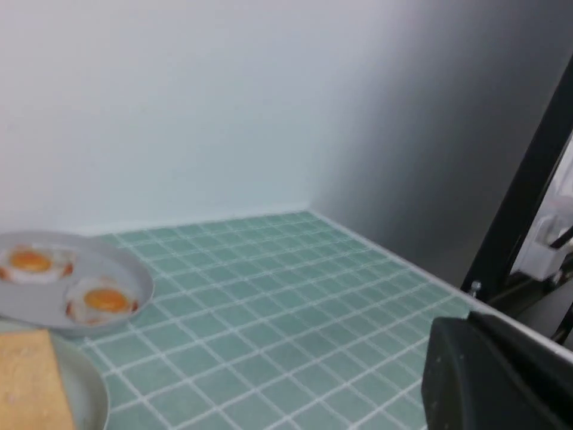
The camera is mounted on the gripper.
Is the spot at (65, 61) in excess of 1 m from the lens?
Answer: No.
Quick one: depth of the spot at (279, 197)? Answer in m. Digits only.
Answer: 0.945
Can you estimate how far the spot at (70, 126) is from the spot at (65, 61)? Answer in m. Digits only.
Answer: 0.072
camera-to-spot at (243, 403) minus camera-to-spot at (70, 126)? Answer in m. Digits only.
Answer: -0.115
